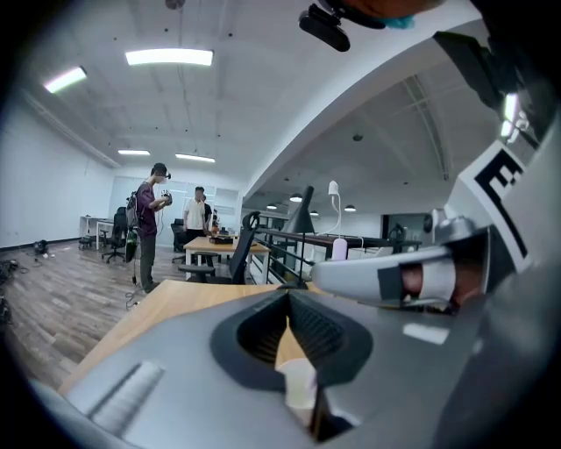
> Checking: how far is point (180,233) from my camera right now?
2.397 metres
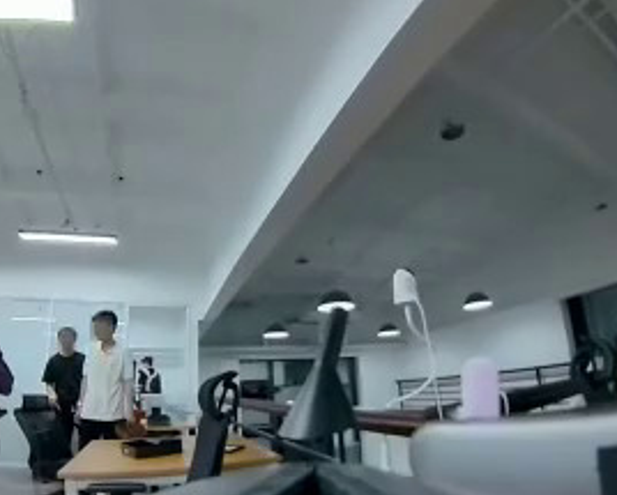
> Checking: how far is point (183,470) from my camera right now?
1.236 metres
